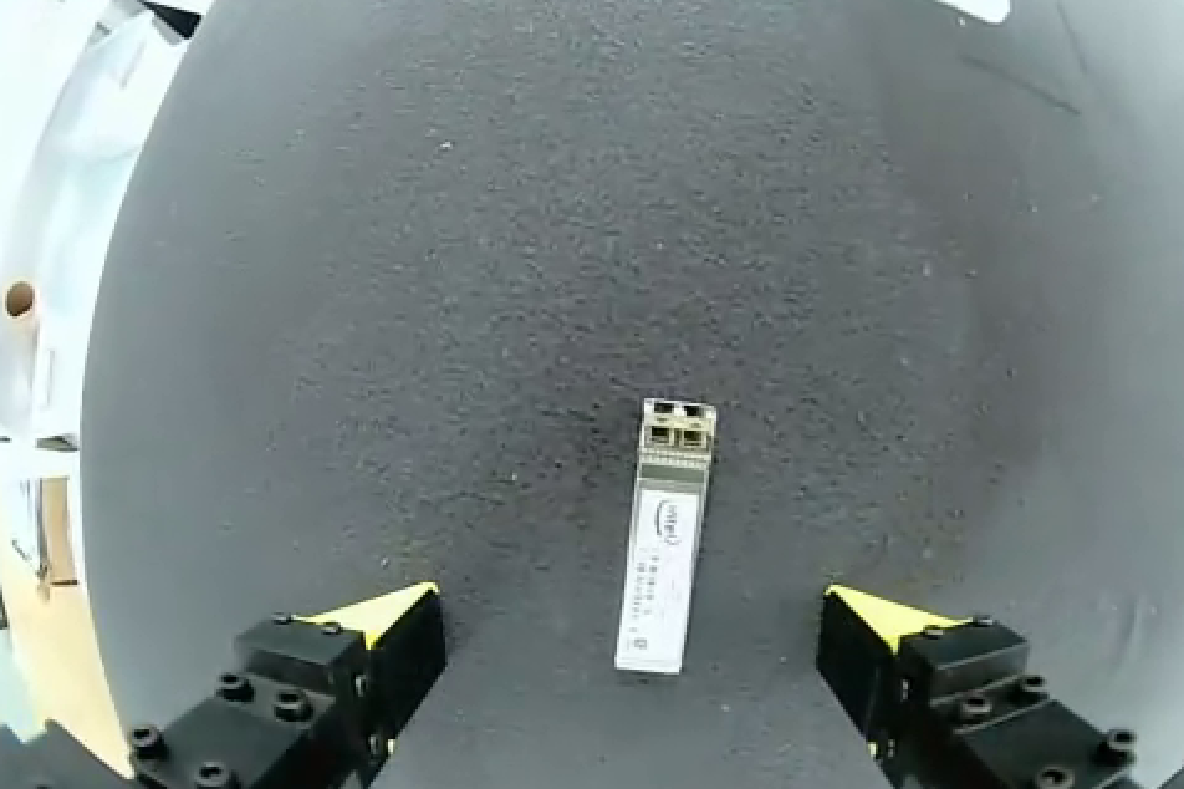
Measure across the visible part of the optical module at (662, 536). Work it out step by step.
Real span ≈ 1.4 cm
Edges: (630, 533), (699, 541)
Apparent span = √((699 - 630)² + (541 - 533)²) = 69 px
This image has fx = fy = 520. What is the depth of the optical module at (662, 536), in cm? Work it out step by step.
Distance from the camera = focal length × real span / apparent span = 520 × 1.4 / 69 = 10.6 cm
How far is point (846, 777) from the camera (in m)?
0.104
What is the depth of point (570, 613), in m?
0.108
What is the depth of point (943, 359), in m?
0.107
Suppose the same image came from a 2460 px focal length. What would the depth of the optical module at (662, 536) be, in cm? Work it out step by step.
Distance from the camera = focal length × real span / apparent span = 2460 × 1.4 / 69 = 49.9 cm
